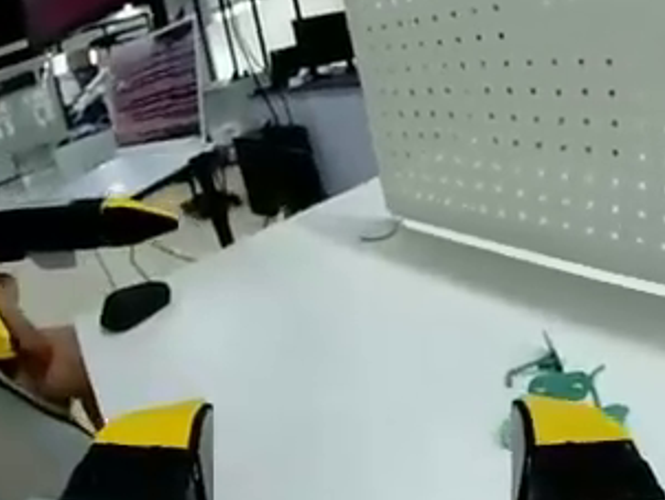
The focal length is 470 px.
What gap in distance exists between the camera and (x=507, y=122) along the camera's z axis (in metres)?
0.406

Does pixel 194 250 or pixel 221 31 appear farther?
pixel 221 31

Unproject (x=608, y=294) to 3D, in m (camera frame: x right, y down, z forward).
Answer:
(0.249, 0.047, 0.370)

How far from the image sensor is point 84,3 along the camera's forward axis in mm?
689

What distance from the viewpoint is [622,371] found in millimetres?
288

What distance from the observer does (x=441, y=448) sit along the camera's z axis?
285mm

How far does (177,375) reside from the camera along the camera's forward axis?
0.420 meters

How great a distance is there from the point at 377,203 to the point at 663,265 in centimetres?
43.7

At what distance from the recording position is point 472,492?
0.809ft

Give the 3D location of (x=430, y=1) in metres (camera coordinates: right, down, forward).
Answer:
(0.096, -0.246, 0.408)

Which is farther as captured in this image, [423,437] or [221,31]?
[221,31]

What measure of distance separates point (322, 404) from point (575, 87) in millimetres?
330

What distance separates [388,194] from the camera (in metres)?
0.608

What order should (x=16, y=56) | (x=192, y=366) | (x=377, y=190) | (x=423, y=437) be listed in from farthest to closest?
(x=16, y=56), (x=377, y=190), (x=192, y=366), (x=423, y=437)

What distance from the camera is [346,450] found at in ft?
0.997

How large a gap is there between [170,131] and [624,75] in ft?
2.547

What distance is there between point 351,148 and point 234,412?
224.6 centimetres

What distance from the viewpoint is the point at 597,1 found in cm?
27.7

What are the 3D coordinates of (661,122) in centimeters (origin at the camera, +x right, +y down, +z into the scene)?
(25.2, -9.1, 28.2)

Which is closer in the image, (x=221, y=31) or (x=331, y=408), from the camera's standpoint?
(x=331, y=408)

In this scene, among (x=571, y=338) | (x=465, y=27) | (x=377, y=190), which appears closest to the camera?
(x=571, y=338)

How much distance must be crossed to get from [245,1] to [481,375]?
619.5 cm

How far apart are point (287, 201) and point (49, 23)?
7.050ft
